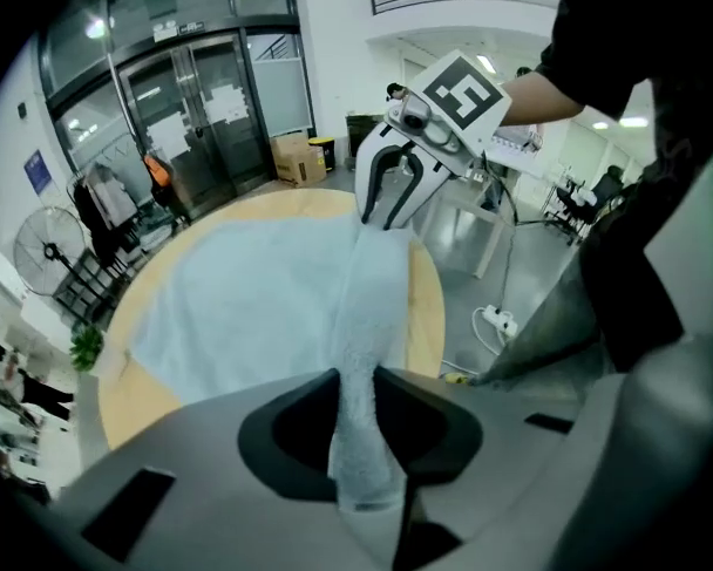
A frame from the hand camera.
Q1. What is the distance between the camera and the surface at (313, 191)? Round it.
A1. Maybe 16 in.

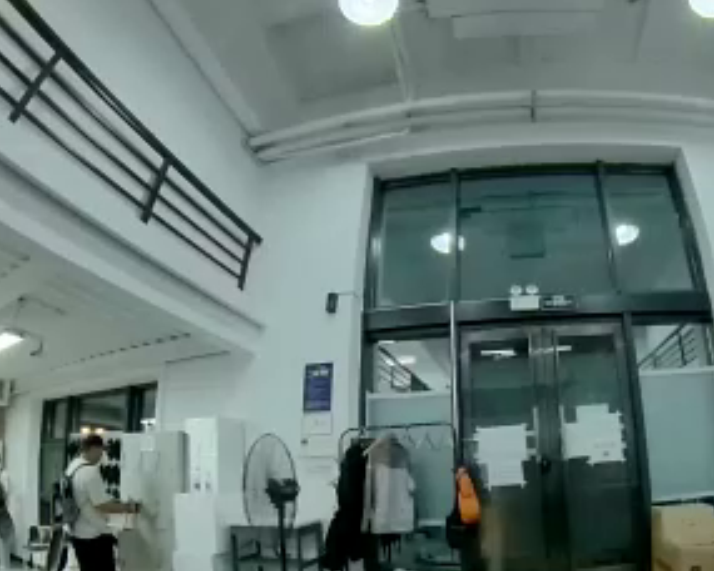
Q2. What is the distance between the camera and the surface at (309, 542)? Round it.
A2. Maybe 114 in.

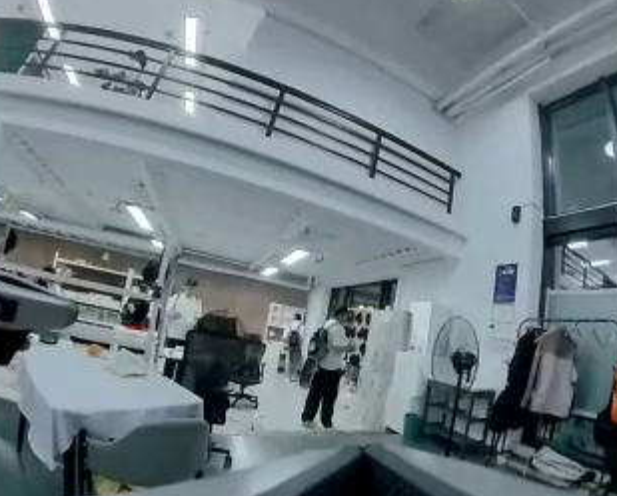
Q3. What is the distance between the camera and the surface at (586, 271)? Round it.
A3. Maybe 90 in.

